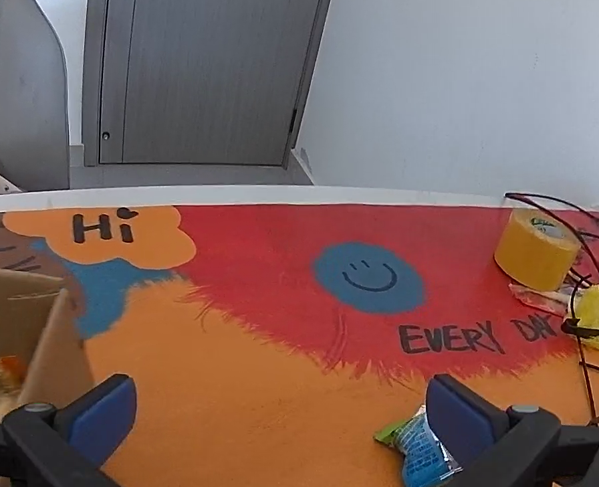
Input: Tell me how far into the scene the spot at pixel (315,104) sits, measured from the camera.
Output: Around 189.3 cm.
Input: Tell me how far into the scene the blue-green snack packet seen at (412,447) sits, measured from the camera.
Output: Around 25.1 cm.
Input: Tell me how far into the scene the spot at pixel (507,294) sits, measured from the camera.
Output: Around 42.8 cm.
Input: Tell me how far into the scene the spot at pixel (9,21) sits, measured from the camera.
Output: Around 65.7 cm.
Input: Tell me how far into the scene the spot at pixel (529,363) sits, measured from the camera.
Output: Around 35.8 cm.
